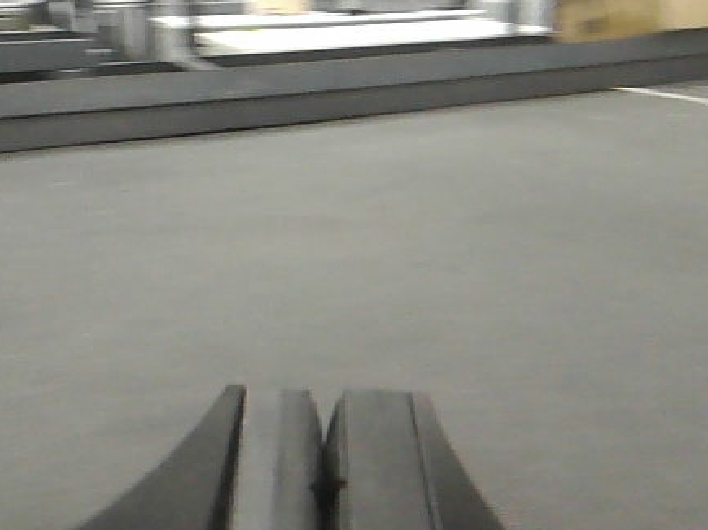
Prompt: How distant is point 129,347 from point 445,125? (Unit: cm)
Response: 70.6 centimetres.

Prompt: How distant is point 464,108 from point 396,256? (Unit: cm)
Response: 64.0 centimetres.

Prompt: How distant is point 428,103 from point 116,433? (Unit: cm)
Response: 90.7 centimetres.

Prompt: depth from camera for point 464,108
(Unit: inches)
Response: 48.0 inches.

